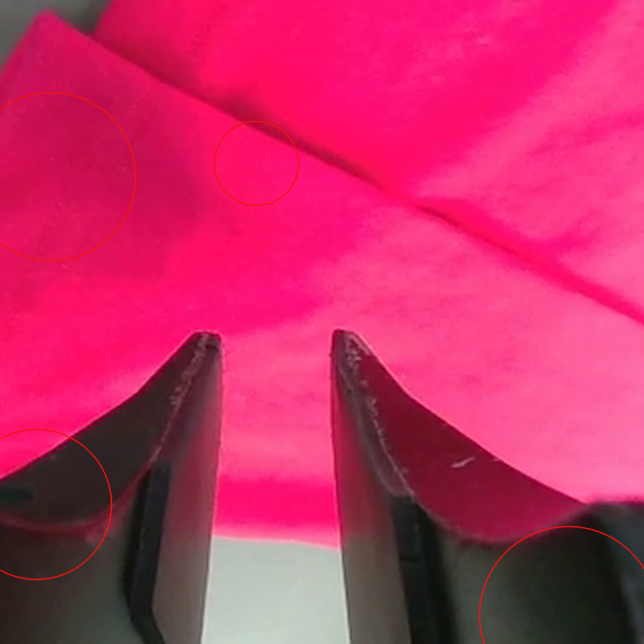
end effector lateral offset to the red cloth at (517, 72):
right 53 millimeters
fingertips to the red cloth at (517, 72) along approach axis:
59 millimeters
